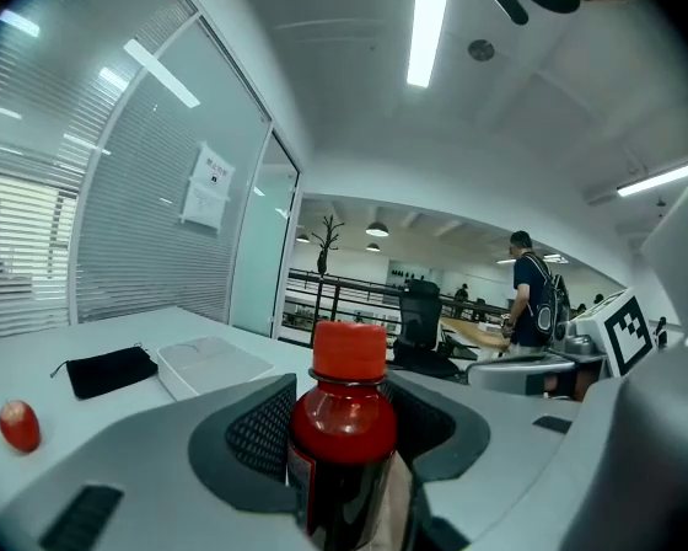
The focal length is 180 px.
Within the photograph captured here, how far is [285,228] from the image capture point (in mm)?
2219

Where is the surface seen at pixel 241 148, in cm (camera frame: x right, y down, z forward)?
(-71.9, -92.1, 107.7)

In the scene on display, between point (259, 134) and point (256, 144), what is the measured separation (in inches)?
4.20

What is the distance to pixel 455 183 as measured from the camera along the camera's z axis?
7.123 feet

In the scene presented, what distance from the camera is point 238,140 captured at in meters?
1.03

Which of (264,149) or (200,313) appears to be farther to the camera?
(264,149)

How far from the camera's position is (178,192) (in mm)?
716

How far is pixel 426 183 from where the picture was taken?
7.257ft

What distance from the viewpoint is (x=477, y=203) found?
213.5 cm

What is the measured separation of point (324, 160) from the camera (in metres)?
2.35

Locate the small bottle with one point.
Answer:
[339,444]

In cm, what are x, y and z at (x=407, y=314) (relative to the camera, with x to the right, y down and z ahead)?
(61.2, 37.0, 171.7)

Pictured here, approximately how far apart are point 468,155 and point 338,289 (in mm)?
2683

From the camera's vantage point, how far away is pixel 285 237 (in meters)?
2.23

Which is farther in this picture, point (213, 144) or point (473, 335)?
point (473, 335)

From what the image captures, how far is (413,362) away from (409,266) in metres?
2.82

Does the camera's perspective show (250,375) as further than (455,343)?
No

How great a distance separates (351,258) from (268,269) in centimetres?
235.2
